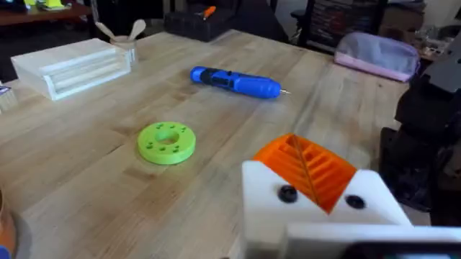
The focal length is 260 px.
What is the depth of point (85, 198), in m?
0.330
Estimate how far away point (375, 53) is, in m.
0.757
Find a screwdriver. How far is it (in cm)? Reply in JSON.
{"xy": [234, 81], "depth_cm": 56.9}
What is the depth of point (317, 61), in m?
0.829
